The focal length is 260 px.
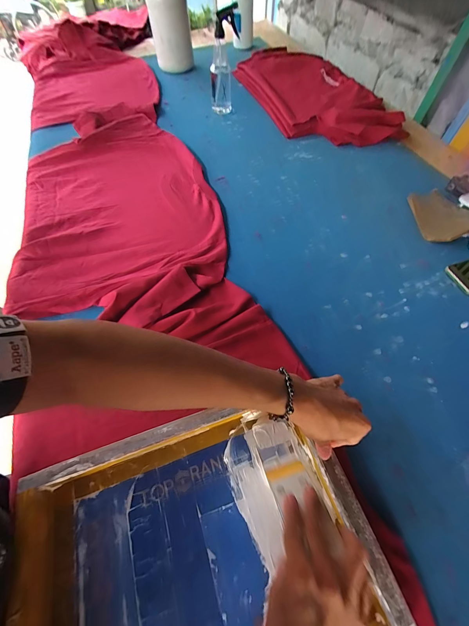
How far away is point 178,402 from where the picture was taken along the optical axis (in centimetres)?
24.2

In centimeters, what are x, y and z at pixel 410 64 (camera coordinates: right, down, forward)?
(66.2, -93.8, 97.1)

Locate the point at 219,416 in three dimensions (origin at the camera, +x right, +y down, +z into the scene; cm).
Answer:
(-2.2, 15.0, 37.3)

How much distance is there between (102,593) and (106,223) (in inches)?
25.66

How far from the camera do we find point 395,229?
608 millimetres

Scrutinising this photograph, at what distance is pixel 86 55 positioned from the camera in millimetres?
1084

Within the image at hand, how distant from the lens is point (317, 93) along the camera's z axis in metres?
0.94

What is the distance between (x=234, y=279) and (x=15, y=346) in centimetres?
41.2

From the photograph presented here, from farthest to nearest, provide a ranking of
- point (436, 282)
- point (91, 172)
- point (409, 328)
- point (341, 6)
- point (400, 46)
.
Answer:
point (341, 6) > point (400, 46) > point (91, 172) > point (436, 282) > point (409, 328)

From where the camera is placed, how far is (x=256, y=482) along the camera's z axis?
36.2 centimetres

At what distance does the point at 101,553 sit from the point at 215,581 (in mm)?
146

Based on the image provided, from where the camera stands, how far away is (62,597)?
0.30 meters

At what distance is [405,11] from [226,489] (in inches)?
61.46

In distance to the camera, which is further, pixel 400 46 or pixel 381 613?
pixel 400 46

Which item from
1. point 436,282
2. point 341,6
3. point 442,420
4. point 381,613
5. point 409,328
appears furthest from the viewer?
point 341,6

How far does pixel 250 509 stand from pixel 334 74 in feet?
4.50

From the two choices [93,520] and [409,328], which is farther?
[409,328]

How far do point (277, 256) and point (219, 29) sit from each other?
692mm

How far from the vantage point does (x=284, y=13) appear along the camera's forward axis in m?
1.50

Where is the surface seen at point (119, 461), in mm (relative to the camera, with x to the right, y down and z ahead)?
(-168, 216, 375)

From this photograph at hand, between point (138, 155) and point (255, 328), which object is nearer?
point (255, 328)

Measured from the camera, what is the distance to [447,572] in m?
0.31

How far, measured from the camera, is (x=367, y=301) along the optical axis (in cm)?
51.6
